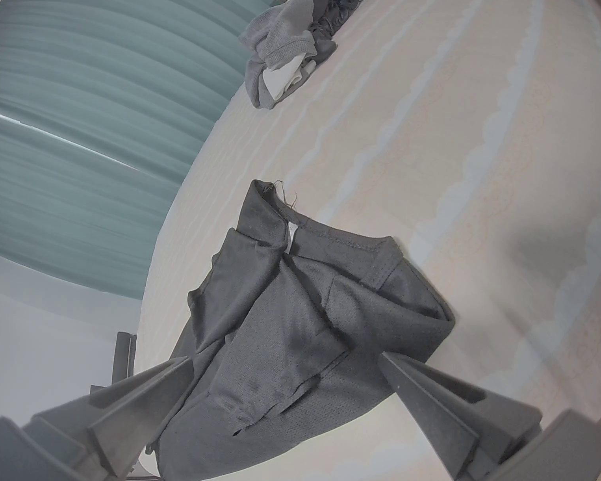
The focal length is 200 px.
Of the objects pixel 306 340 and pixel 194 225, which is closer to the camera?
pixel 306 340

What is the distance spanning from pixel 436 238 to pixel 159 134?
1.73m

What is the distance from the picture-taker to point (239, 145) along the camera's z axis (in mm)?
427

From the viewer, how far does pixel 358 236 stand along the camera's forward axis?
133 mm

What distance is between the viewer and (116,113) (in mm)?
958

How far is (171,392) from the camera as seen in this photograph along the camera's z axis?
61 mm

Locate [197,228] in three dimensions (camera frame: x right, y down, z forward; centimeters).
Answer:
(-24.0, -3.1, 44.3)

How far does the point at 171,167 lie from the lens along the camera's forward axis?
1384mm

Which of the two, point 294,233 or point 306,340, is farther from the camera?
point 294,233

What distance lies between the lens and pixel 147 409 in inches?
1.79

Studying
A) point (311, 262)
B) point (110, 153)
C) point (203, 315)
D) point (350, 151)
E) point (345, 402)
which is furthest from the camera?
point (110, 153)

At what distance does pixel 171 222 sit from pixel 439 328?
3.507 ft

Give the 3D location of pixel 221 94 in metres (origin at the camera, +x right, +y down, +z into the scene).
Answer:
(-0.532, -1.049, 1.217)

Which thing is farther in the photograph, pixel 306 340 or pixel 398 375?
pixel 306 340

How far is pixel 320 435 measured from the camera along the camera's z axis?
0.09m

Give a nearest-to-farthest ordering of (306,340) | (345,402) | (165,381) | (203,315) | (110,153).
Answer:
1. (165,381)
2. (345,402)
3. (306,340)
4. (203,315)
5. (110,153)

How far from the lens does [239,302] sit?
17.0cm

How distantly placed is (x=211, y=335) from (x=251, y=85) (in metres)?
0.48

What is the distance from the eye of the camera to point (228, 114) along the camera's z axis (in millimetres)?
792

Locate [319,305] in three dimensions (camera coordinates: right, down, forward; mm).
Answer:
(12, 41, 126)

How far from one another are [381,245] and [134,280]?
8.644 feet

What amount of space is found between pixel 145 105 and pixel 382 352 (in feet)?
5.76

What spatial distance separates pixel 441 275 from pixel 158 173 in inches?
72.12
